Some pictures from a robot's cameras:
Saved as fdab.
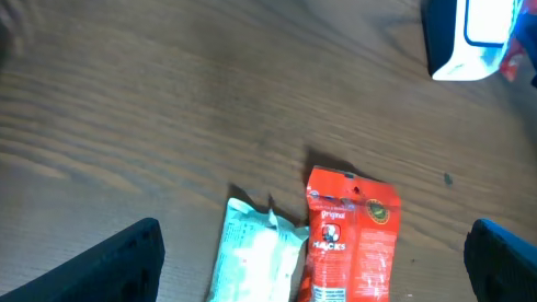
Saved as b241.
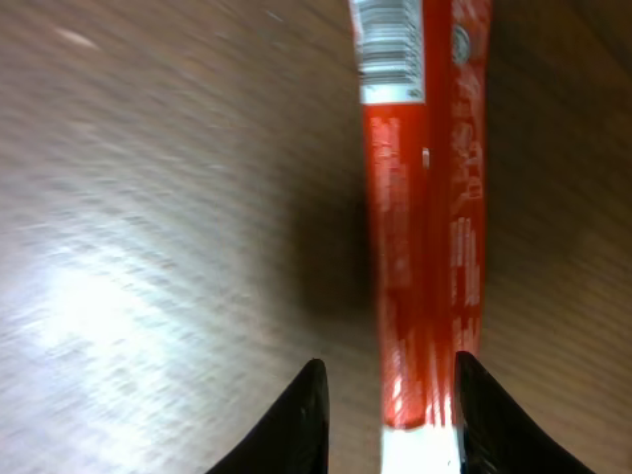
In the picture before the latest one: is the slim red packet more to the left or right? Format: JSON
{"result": "right"}
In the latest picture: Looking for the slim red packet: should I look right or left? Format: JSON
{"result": "right"}
